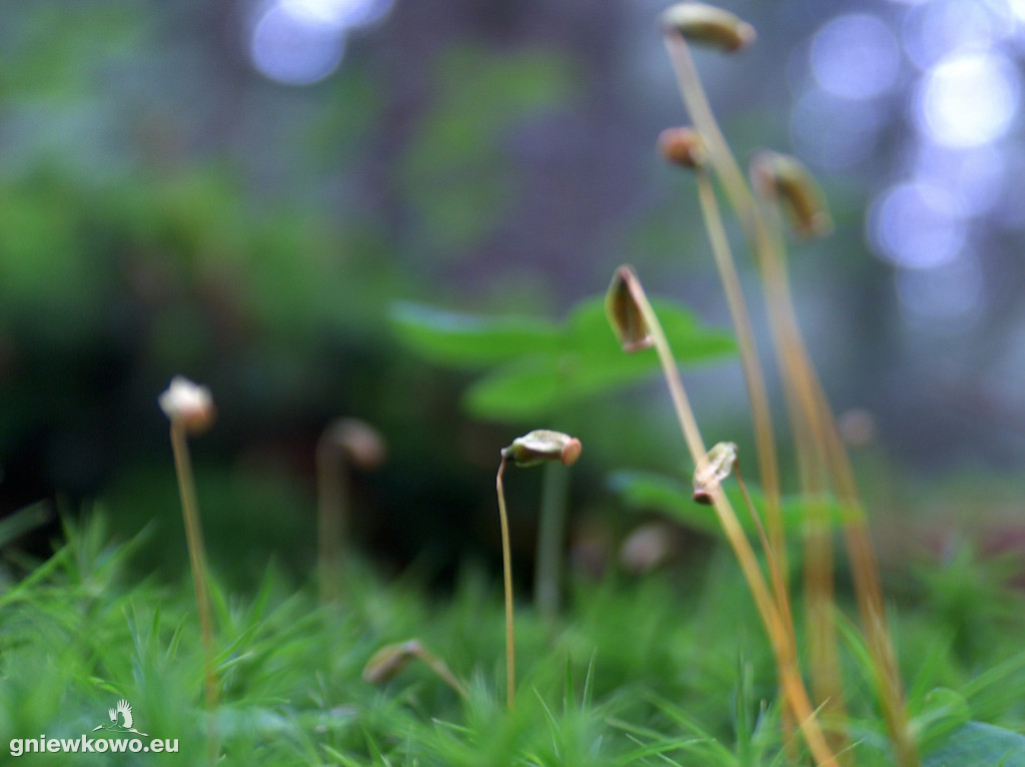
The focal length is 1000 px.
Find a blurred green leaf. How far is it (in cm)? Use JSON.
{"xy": [546, 352], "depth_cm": 8.9}
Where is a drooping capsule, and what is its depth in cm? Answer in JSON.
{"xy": [793, 190], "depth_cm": 6.6}
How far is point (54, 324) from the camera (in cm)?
12.0
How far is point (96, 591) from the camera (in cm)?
6.3
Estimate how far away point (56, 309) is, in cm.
11.9
